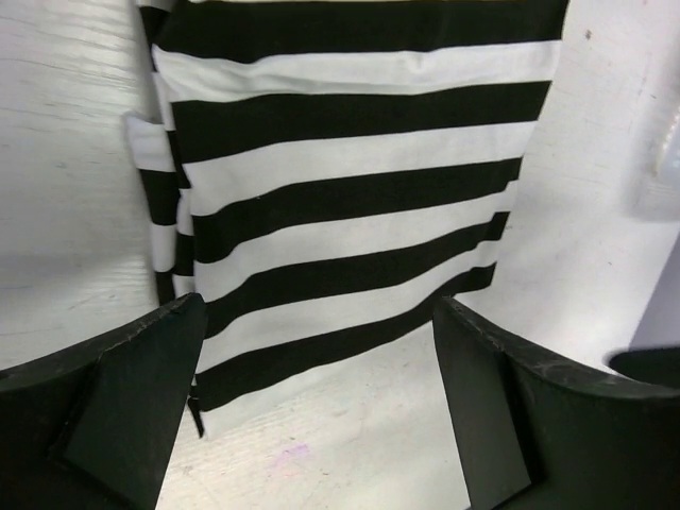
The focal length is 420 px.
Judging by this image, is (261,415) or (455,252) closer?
(261,415)

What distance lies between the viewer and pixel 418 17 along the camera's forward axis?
0.183 meters

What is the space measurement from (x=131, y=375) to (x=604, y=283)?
509 millimetres

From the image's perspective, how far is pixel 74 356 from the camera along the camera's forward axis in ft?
0.294

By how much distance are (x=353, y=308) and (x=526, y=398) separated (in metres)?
0.165

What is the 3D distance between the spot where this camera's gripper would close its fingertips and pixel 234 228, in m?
0.056

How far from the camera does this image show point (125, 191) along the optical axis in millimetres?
159

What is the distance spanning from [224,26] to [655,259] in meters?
0.606

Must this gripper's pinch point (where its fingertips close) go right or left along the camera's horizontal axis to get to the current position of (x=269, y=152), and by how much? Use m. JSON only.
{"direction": "left", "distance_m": 0.021}

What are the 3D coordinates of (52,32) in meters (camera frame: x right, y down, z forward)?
(-0.088, -0.072, 0.130)

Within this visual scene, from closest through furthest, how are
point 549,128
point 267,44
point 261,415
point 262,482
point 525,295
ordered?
point 267,44 < point 261,415 < point 262,482 < point 549,128 < point 525,295

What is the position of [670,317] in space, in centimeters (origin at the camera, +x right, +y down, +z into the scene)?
(49.6, 8.5, 60.3)

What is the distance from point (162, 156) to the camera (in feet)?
0.524

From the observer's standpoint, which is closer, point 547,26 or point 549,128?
point 547,26

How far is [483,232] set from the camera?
11.03 inches

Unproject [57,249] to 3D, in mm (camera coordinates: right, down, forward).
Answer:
(-102, -4, 153)

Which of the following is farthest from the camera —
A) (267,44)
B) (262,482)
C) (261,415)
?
(262,482)

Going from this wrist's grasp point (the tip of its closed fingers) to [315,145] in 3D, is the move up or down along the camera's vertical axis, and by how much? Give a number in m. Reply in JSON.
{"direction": "up", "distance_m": 0.068}

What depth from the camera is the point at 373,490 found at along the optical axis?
347 mm

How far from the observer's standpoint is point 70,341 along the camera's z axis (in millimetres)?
167

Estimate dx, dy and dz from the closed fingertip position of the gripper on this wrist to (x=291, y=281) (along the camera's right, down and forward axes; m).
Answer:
(-0.015, -0.006, 0.061)

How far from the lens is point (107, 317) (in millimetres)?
172

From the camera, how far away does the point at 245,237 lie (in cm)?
18.5

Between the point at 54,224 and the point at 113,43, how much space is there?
0.067 m

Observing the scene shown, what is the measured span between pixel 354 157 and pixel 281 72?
0.054 metres

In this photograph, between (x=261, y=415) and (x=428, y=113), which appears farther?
(x=261, y=415)
